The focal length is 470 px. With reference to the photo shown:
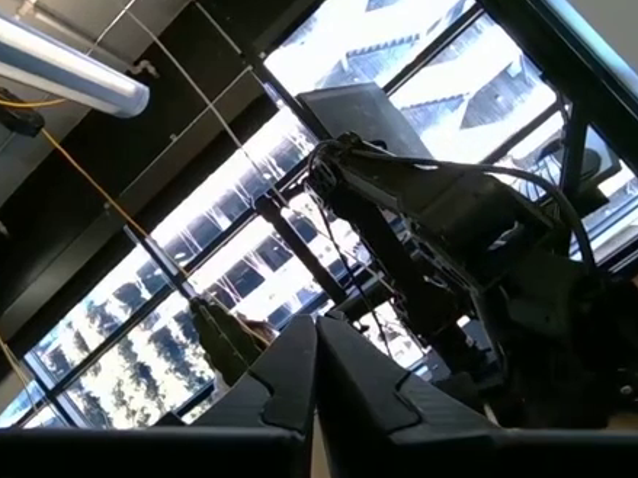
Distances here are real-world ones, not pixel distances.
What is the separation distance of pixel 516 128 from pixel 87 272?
3.02m

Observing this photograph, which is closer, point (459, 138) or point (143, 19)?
point (143, 19)

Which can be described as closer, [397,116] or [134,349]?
[397,116]

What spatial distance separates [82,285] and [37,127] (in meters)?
1.20

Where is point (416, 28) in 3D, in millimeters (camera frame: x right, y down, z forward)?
(571, -1254, 2892)

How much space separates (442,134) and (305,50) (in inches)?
39.04

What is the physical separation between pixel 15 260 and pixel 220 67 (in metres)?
1.97

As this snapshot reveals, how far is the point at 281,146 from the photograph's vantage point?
3041 mm

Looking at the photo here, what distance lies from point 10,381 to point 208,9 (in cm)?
301.4

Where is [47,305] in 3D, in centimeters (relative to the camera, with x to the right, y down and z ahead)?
(-203.1, 49.8, 331.2)

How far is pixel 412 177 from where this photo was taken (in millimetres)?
448

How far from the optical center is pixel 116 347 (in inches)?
130.81

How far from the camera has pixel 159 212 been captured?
3.18 m

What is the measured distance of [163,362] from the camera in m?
3.33

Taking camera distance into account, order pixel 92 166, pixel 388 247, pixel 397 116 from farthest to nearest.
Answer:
pixel 92 166
pixel 397 116
pixel 388 247

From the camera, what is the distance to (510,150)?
9.859ft

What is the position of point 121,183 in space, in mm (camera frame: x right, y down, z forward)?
(-1296, -363, 2979)

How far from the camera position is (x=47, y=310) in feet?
10.88

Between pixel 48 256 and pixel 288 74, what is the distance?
2.02 meters

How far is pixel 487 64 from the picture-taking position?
2.96 m

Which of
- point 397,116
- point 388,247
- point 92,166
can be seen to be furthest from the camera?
point 92,166

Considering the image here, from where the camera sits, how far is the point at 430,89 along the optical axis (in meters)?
2.99
